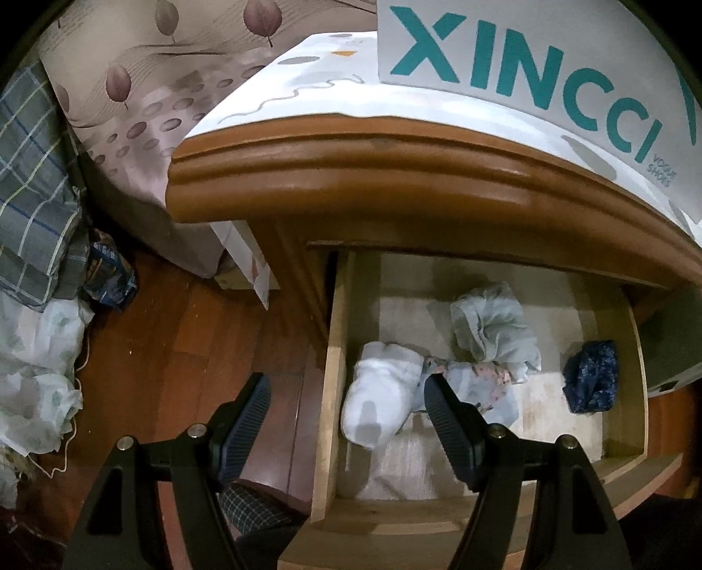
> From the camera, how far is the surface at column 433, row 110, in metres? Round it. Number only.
0.08
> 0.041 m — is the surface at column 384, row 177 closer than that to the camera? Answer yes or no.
No
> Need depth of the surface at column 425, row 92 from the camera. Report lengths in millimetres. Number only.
88
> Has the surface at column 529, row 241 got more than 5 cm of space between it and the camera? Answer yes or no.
Yes
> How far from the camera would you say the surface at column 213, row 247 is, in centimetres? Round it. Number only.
44
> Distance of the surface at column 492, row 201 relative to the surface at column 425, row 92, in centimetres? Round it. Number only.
6
